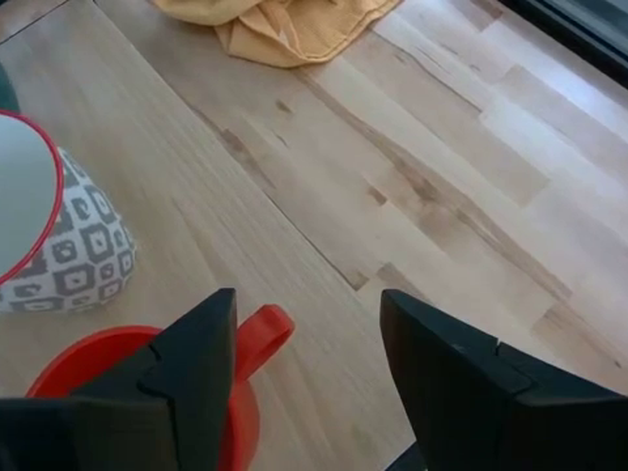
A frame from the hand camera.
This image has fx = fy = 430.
Tell me whether the surface at (x=436, y=128) is closer to the camera than the red handle seen at (x=261, y=326).
Answer: no
depth from camera for the surface at (x=326, y=245)
I need it in cm. Number only.
Answer: 41.9
What is the Euclidean distance between the surface at (x=326, y=245) and the red handle seen at (x=261, y=326)? I need it in cm. Number only.
Answer: 24.9
Quick check: how far is the surface at (x=560, y=153) from the surface at (x=122, y=109)? I need it in cm. Number only.
Answer: 41.6
Estimate the true distance between the surface at (x=433, y=69) and the surface at (x=123, y=124). I need it in cm. Number only.
Answer: 34.3
Which is the more distant of the surface at (x=433, y=69) and the surface at (x=123, y=124)?
Answer: surface at (x=433, y=69)
The surface at (x=122, y=109) and the surface at (x=560, y=153): which of them is farther from the lens?
Answer: surface at (x=560, y=153)
please estimate depth for the surface at (x=309, y=56)
I need it in cm. Number only.
Answer: 47.3
